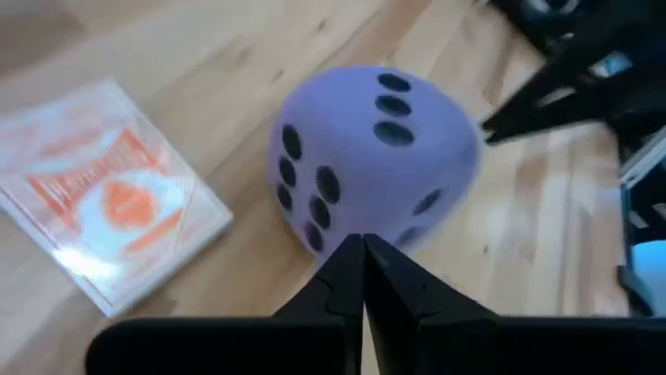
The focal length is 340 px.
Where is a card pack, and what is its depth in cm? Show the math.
Pixel: (104, 213)
Endpoints: (27, 110), (171, 272)
Size in pixels = sqrt((171 - 27)^2 + (272 - 110)^2) = 217 px
True size: about 9.1 cm
Depth = focal length * true size / size in pixels = 340 * 9.1 / 217 = 14.3 cm
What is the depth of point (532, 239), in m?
0.316
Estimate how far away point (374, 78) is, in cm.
14.9
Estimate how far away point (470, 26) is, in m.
0.430
